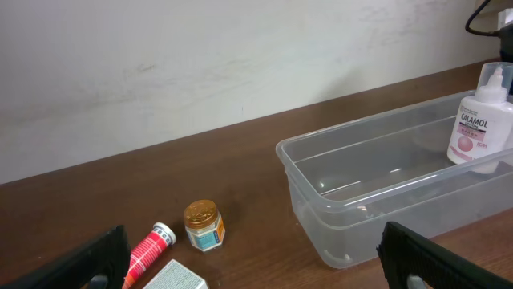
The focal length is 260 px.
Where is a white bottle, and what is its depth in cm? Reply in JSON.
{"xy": [483, 124], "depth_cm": 32.9}
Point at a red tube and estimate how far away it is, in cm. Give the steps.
Position in the image: (161, 238)
Edge pixels: (135, 247), (150, 263)
Size in the image = sqrt((150 - 135)**2 + (263 - 247)**2) = 22 px
True size ~ 2.5 cm
Distance from the camera = focal length * true size / size in the image = 260 * 2.5 / 22 = 29.5 cm
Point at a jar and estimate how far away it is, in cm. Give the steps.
Position in the image: (202, 216)
Edge pixels: (194, 201), (213, 248)
Size in the image = sqrt((213 - 194)**2 + (248 - 201)**2) = 51 px
True size ~ 6.0 cm
Distance from the camera = focal length * true size / size in the image = 260 * 6.0 / 51 = 30.6 cm
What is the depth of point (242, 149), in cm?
52.7
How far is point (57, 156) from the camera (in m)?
0.56
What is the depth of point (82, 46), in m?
0.49
